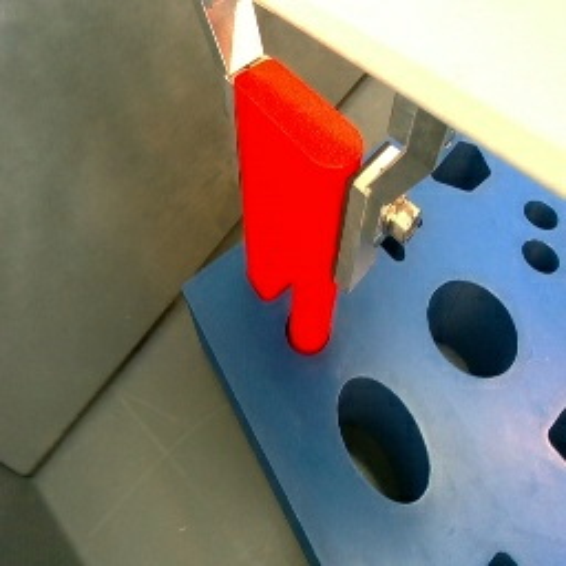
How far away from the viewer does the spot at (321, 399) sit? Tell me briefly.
In this image, the depth of the spot at (321, 399) is roughly 6.4 in.

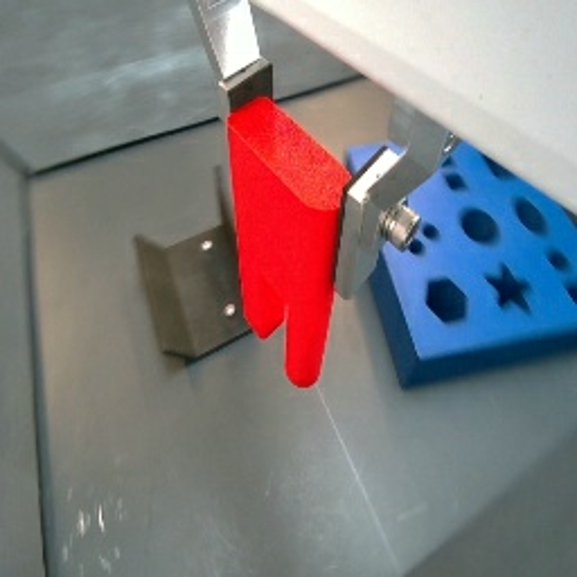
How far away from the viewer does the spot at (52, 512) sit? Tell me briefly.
In this image, the depth of the spot at (52, 512) is roughly 11.5 in.

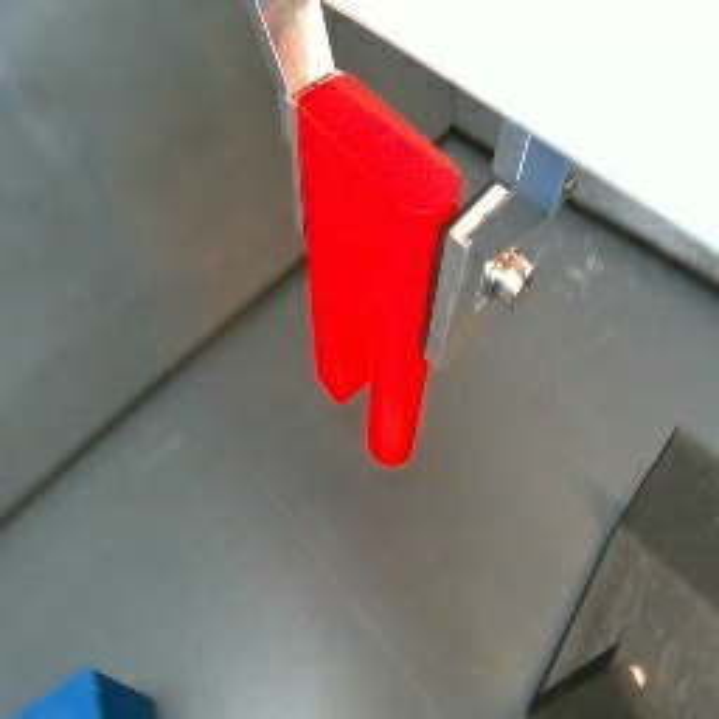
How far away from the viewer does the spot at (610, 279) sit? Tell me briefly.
In this image, the depth of the spot at (610, 279) is roughly 10.9 in.

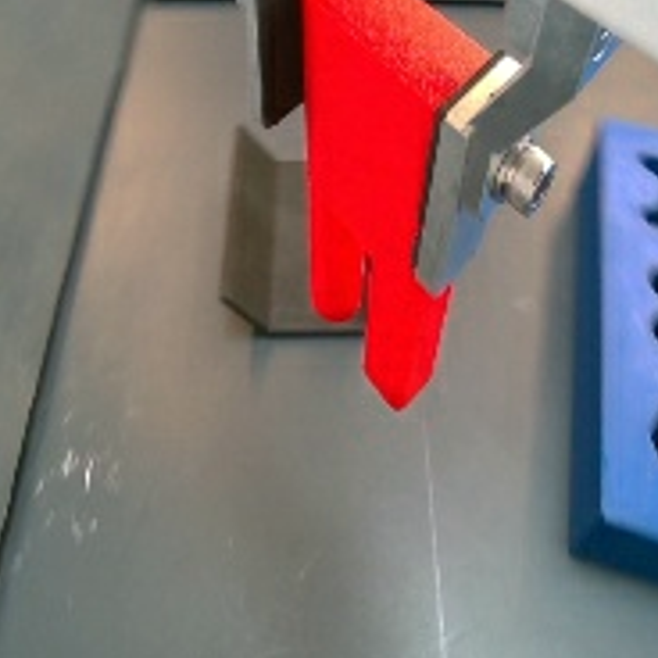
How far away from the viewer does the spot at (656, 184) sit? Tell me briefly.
In this image, the depth of the spot at (656, 184) is roughly 14.7 in.

